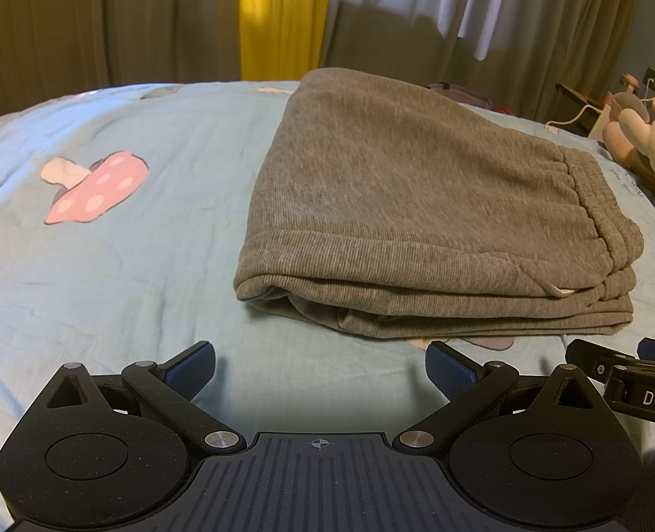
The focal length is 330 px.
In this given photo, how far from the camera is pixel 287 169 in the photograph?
0.201 m

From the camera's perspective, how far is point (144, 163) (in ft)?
0.851

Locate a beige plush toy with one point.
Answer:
(645, 135)

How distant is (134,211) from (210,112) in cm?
17.6

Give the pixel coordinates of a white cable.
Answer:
(569,122)

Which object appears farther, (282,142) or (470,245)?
(282,142)

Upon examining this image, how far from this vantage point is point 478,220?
21.0 centimetres

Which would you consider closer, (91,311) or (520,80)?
(91,311)

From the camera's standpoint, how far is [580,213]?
8.48 inches

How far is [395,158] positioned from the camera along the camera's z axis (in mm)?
232

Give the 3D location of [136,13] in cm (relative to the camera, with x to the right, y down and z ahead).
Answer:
(-59.9, -80.4, 67.6)

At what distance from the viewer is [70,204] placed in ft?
0.727

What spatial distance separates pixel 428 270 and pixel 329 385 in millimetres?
79

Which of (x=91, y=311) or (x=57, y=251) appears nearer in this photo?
(x=91, y=311)

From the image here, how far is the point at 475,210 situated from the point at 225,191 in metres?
0.188

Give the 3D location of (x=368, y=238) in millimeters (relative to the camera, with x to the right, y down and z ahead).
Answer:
(20, -14, 162)

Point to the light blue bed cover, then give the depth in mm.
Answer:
(163, 237), 210 mm

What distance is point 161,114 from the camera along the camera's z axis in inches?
13.04

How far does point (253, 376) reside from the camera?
0.167 m

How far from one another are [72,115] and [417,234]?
484 mm
